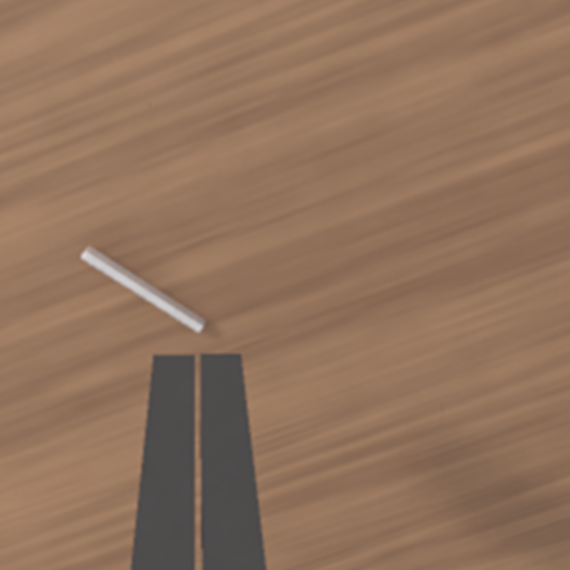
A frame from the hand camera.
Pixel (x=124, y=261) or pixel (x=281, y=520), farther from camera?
pixel (x=281, y=520)
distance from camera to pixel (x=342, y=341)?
18.8 cm
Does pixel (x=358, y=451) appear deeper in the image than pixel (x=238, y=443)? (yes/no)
yes
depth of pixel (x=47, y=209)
16.6 cm
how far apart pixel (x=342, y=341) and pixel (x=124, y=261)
5.6 cm
